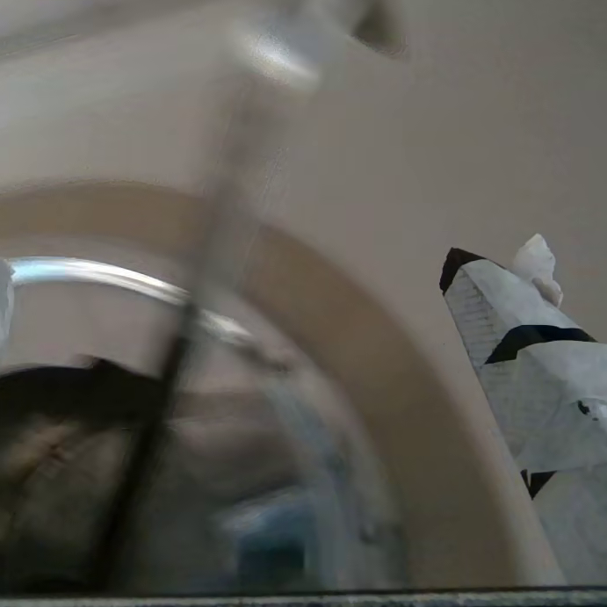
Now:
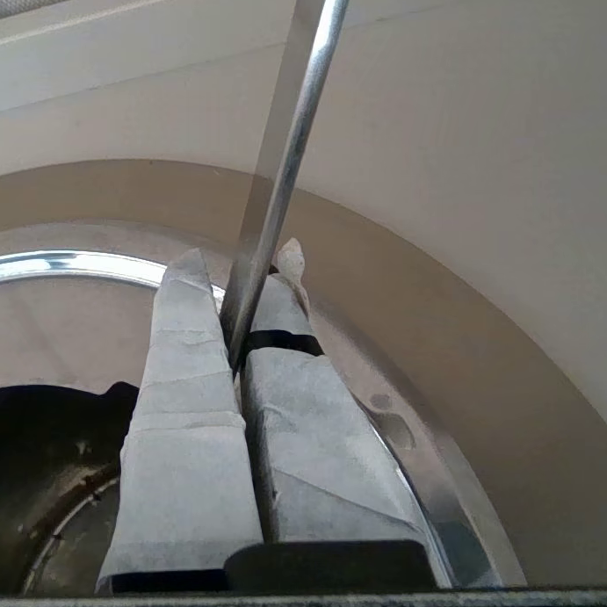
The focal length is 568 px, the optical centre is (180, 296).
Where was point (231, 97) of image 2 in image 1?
[154, 126]
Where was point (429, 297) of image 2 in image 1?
[310, 274]
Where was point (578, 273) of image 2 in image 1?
[407, 248]
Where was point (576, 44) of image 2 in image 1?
[404, 74]
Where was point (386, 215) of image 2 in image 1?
[277, 216]
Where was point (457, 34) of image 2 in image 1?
[321, 67]
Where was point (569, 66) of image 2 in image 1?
[400, 92]
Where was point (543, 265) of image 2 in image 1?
[384, 245]
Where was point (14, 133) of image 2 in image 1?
out of view
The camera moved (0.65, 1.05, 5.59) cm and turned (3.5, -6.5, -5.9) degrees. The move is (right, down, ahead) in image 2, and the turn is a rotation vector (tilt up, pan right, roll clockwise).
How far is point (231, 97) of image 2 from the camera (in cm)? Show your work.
Match in image 1: (154, 126)
Lens distortion: small
With the camera's turn undone = (154, 126) rotated by (-3.5, 6.5, 5.9) degrees = (234, 164)
Parallax in y = 164 − 97 = 67 px
Pixels from centre = 164 − 296 = -132 px
Depth = (focal length × move down − pixels from centre × move ahead) ÷ parallax = (568 × 1.05 − (-132) × 5.59) ÷ 67 = (596.4 − (-737.88)) ÷ 67 = 1334.28 ÷ 67 = 19.9 cm
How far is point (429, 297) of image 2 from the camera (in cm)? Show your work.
Match in image 1: (310, 274)
Lens distortion: small
With the camera's turn undone = (310, 274) rotated by (-3.5, 6.5, 5.9) degrees = (380, 326)
Parallax in x = 380 − 429 = -49 px
Pixels from centre = 380 − 180 = 200 px
Depth = (focal length × move right − pixels from centre × move ahead) ÷ parallax = (568 × 0.65 − 200 × 5.59) ÷ (-49) = (369.2 − 1118) ÷ (-49) = -748.8 ÷ (-49) = 15.3 cm
